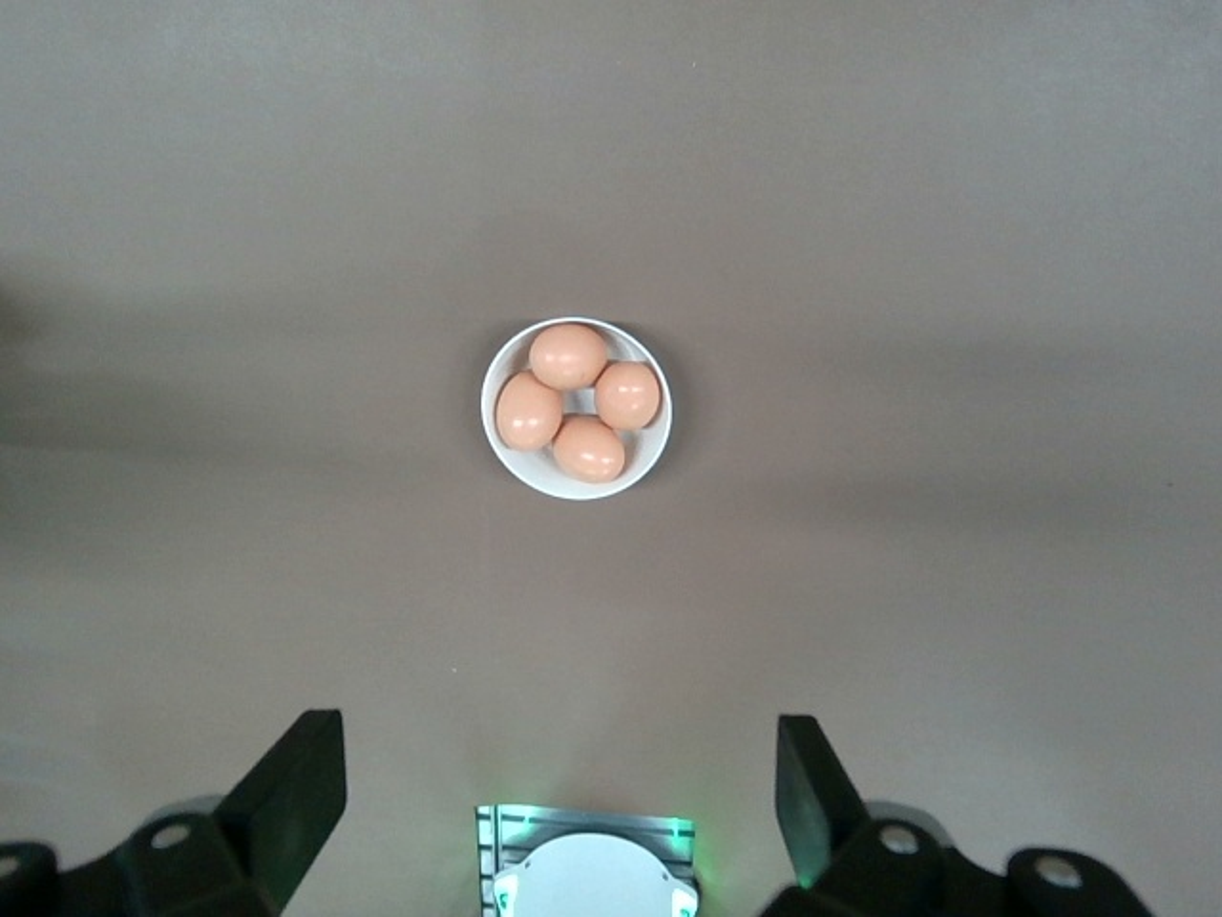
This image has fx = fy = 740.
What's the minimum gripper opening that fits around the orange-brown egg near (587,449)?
About 4.7cm, judging by the image.
